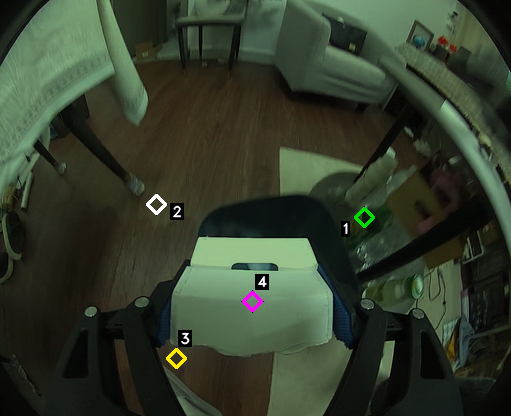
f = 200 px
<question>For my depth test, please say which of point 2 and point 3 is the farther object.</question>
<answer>My answer is point 2.</answer>
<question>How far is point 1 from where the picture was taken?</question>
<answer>Around 37.1 cm.</answer>
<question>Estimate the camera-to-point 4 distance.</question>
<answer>It's 8.1 cm away.</answer>
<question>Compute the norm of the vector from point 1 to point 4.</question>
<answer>That's roughly 37.5 cm.</answer>
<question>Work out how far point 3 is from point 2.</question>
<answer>They're about 47.9 cm apart.</answer>
